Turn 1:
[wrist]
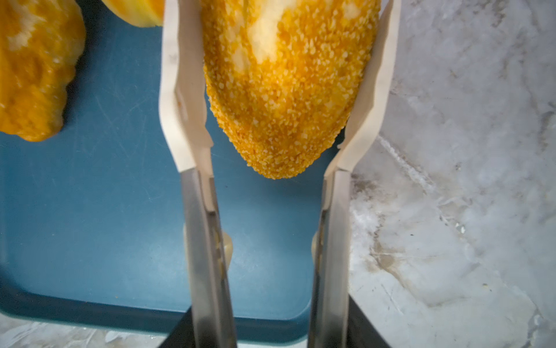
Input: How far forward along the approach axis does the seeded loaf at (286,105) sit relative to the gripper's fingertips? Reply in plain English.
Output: Looks like 1.0 inches.
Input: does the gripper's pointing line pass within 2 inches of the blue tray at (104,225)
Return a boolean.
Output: False
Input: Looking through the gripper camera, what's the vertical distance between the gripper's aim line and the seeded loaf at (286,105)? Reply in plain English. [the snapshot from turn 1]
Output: Roughly 2.9 inches up.
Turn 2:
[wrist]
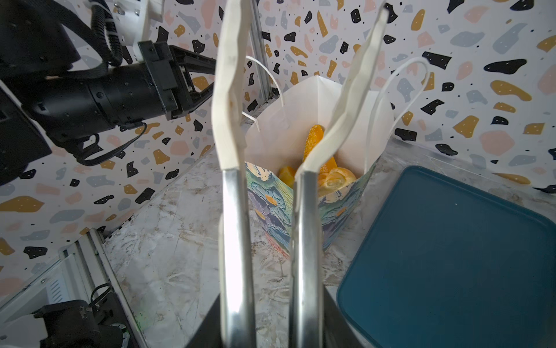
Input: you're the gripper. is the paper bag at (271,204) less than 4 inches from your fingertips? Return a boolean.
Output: False
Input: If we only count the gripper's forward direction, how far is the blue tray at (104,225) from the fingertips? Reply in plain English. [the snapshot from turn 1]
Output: Approx. 2.2 inches.
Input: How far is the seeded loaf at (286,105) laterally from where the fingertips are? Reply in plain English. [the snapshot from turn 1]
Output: 0.3 inches to the right to line up with the seeded loaf at (286,105).
